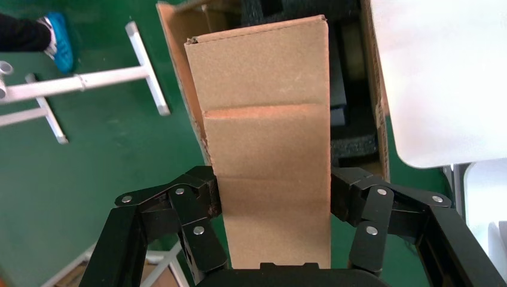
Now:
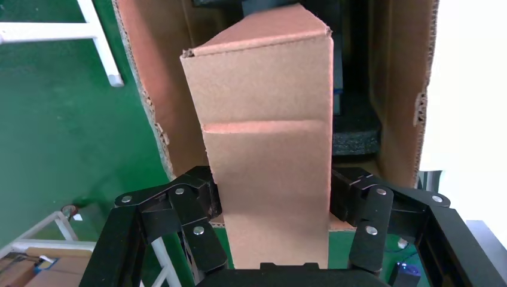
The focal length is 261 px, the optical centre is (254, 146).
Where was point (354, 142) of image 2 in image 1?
[354, 145]
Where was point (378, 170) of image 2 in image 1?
[380, 169]
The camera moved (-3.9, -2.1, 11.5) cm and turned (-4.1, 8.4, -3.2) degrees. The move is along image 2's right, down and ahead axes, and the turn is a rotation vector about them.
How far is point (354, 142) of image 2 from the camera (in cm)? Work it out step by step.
In image 1: (354, 145)
Lens distortion: small
Corrected for the turn = (354, 145) rotated by (4.1, -8.4, 3.2) degrees = (313, 131)
Parallax in x = 313 - 354 = -41 px
Pixels from centre = 313 - 254 = 59 px
Depth = (focal length × move right - pixels from centre × move ahead) / parallax = (261 × (-3.9) - 59 × 11.5) / (-41) = (-1017.9 - 678.5) / (-41) = -1696.4 / (-41) = 41.4 cm
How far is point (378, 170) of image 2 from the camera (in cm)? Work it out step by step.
In image 1: (380, 169)
Lens distortion: small
Corrected for the turn = (380, 169) rotated by (4.1, -8.4, 3.2) degrees = (334, 155)
Parallax in x = 334 - 378 = -44 px
Pixels from centre = 334 - 254 = 80 px
Depth = (focal length × move right - pixels from centre × move ahead) / parallax = (261 × (-3.9) - 80 × 11.5) / (-44) = (-1017.9 - 920) / (-44) = -1937.9 / (-44) = 44.0 cm
